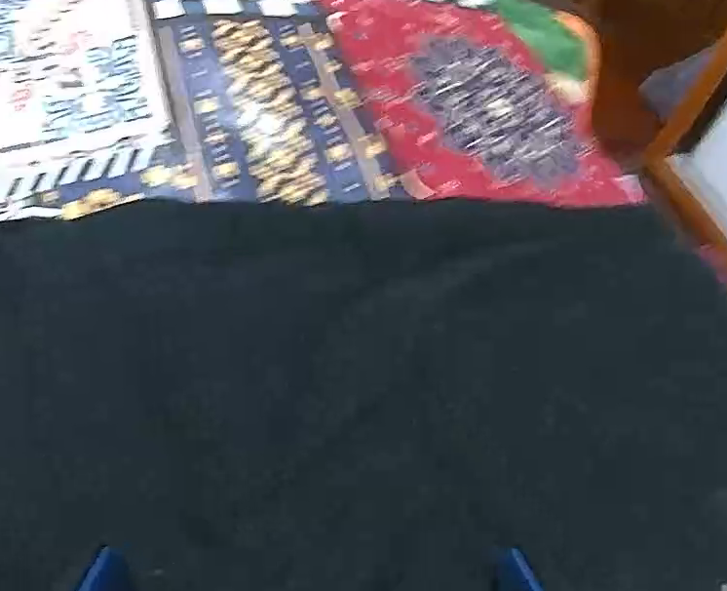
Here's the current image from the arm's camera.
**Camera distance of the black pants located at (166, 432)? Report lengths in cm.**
The black pants located at (166, 432) sits about 12.7 cm away.

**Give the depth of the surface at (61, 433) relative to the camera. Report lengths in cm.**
12.0 cm, roughly.

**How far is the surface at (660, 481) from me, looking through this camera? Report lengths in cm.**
15.1 cm.

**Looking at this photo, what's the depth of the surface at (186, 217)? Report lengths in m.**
It's roughly 0.169 m from the lens.

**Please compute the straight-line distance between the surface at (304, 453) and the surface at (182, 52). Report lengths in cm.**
It comes to 20.0 cm.

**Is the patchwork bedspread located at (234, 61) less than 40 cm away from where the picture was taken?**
yes

